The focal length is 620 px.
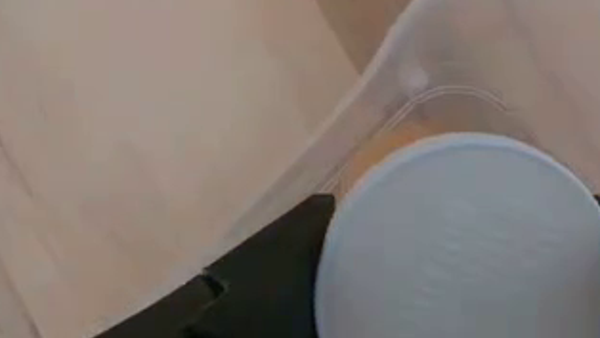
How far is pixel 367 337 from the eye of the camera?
0.09 meters

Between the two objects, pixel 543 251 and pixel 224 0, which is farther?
pixel 224 0

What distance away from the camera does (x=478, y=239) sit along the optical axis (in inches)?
3.21

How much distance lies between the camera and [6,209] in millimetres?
190

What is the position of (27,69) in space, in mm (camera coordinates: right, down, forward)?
(-75, -29, 189)

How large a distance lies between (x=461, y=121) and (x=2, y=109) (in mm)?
129

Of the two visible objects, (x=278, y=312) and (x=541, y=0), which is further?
(x=541, y=0)

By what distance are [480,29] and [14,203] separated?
5.51 inches

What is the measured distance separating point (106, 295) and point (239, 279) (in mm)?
122

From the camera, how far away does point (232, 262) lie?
8.1 centimetres

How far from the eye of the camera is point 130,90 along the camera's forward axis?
0.18 metres

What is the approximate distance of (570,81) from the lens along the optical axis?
0.17m

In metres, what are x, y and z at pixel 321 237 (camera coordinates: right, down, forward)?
(0.004, 0.010, 0.090)

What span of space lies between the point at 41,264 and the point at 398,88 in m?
0.11

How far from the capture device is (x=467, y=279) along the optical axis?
0.269 feet

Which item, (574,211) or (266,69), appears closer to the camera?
(574,211)

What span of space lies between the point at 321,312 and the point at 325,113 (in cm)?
9.9

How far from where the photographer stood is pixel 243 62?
18.1 cm

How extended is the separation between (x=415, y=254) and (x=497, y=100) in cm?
10.4

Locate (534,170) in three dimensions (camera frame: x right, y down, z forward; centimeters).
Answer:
(3.2, 0.0, 8.0)

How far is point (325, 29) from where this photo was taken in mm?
178
